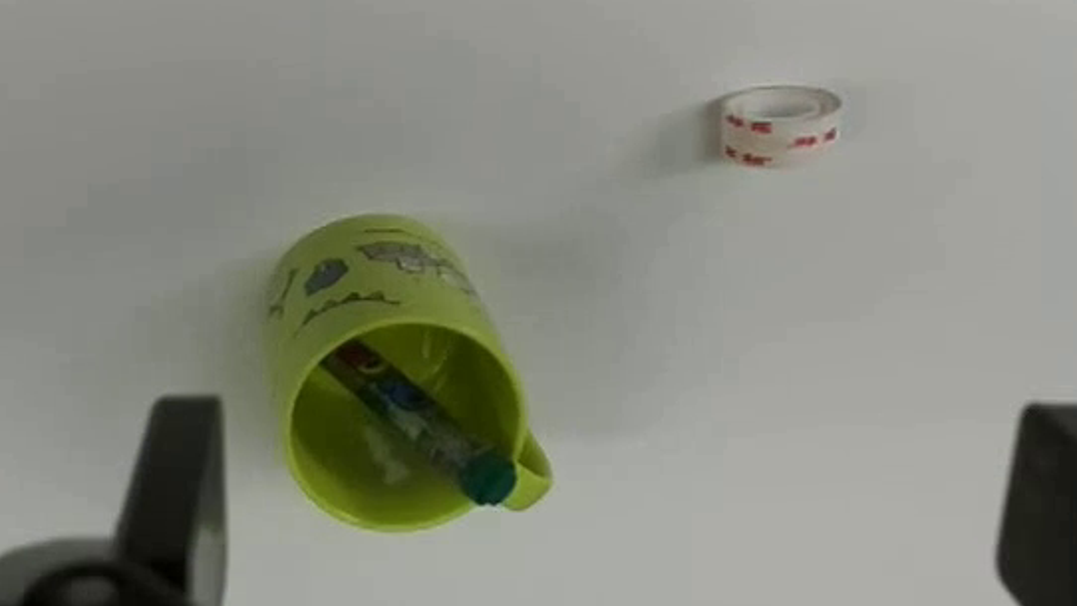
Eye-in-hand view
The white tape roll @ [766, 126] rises 3.8cm from the tabletop.
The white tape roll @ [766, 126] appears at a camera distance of 53.5cm.
